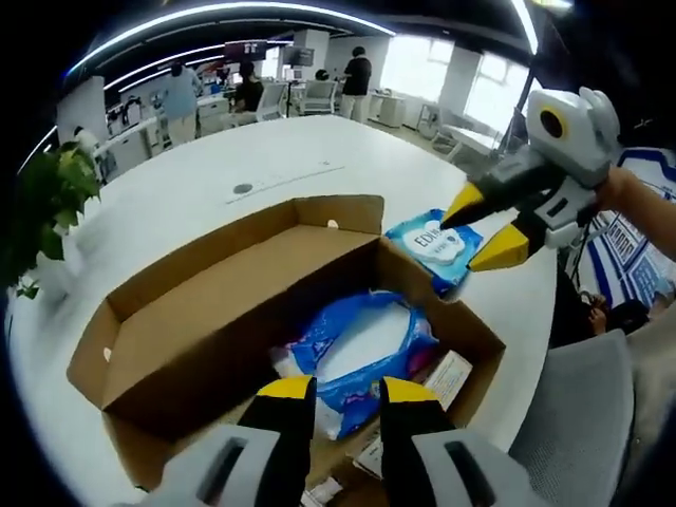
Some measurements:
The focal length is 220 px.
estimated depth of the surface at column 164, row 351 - 107 mm
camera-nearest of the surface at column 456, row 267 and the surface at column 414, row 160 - the surface at column 456, row 267
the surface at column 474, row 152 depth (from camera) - 1705 mm
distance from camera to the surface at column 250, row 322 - 142 mm
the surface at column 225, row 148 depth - 525 mm
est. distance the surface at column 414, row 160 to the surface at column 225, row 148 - 596 mm
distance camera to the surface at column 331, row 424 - 148 mm
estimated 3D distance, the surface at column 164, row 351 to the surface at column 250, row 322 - 71 mm
